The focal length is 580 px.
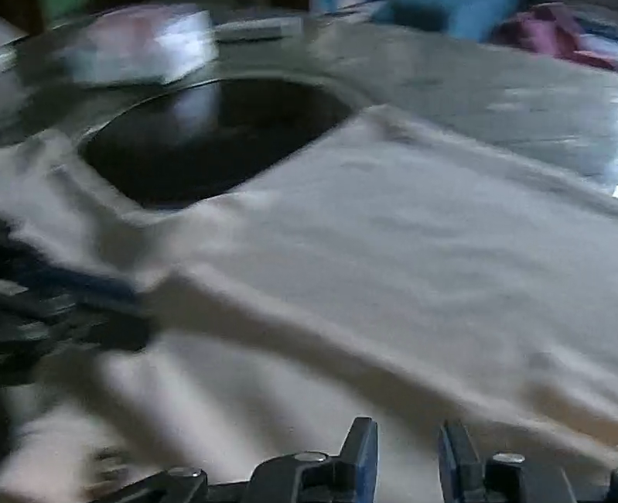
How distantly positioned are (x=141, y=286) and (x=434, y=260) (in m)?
0.147

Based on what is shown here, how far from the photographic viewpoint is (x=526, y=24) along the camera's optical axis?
1.434 metres

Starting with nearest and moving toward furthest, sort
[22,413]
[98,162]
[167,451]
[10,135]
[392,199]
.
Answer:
1. [167,451]
2. [22,413]
3. [392,199]
4. [98,162]
5. [10,135]

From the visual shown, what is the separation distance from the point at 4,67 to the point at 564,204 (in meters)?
0.732

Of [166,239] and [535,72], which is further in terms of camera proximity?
[535,72]

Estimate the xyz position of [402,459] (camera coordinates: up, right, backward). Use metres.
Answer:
(-0.073, 0.032, -0.192)

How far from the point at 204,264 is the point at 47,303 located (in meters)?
0.105

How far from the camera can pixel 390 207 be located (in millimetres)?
328

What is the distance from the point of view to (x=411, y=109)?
1.514 feet

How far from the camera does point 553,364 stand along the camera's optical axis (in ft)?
0.723

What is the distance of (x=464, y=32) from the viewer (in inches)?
54.27

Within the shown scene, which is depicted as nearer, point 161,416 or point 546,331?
point 161,416

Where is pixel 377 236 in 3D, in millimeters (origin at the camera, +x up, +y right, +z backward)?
(8, 36, -306)

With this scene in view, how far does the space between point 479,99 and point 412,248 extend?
0.244 meters

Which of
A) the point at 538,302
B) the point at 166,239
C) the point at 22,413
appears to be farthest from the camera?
the point at 166,239

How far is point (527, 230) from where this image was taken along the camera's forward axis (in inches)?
11.90

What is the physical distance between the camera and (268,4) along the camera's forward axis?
2516 millimetres

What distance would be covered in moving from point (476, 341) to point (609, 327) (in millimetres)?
65

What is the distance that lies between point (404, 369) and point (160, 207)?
8.16 inches

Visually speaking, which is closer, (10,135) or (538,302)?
(538,302)

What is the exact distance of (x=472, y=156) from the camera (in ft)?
1.247

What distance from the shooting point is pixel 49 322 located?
7.35 inches

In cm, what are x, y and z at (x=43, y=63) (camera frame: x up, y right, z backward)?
(25.7, -37.0, -70.0)
